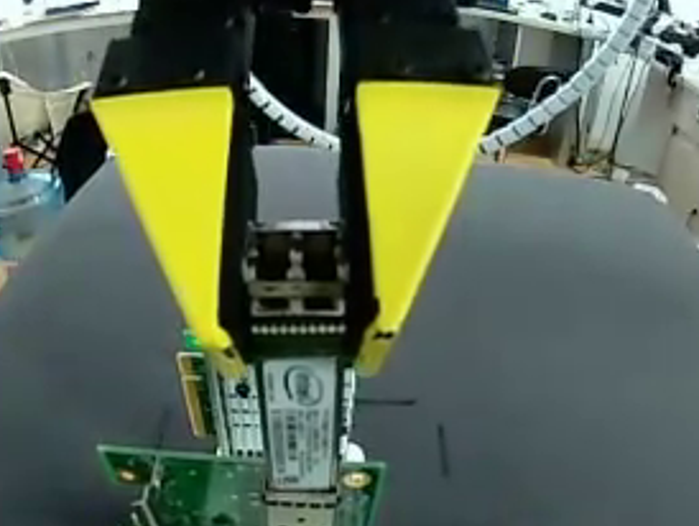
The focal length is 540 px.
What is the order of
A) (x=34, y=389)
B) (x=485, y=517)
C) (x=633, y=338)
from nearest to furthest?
(x=485, y=517) < (x=34, y=389) < (x=633, y=338)

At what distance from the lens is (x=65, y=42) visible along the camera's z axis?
2.60m

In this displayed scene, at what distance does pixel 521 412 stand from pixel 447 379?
0.174 feet

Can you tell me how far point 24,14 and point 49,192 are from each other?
1.58 meters

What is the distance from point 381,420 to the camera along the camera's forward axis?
0.31 metres

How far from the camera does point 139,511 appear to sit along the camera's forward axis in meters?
0.11

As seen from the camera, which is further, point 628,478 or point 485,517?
point 628,478

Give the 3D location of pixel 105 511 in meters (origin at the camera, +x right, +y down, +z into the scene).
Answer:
(-0.128, 0.127, 0.238)

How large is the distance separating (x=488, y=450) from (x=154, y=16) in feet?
0.92

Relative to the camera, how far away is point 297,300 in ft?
0.26

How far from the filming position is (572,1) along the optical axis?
2.35 meters

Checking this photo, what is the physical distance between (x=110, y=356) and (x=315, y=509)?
0.896ft

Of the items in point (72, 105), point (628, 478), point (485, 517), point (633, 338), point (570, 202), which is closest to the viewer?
point (485, 517)

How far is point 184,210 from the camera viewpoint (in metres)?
0.08

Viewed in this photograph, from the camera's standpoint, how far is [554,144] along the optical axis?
263.5 centimetres

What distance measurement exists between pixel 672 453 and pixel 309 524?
29.8 centimetres

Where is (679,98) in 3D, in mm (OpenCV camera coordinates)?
(1272, -685, 1733)

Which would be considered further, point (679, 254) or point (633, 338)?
point (679, 254)

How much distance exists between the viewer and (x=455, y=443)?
0.969ft

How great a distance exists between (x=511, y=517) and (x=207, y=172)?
0.25 metres

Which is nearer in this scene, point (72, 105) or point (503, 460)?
point (503, 460)

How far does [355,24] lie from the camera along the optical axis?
0.307ft

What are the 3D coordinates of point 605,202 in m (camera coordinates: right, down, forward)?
(0.299, -0.079, 0.578)
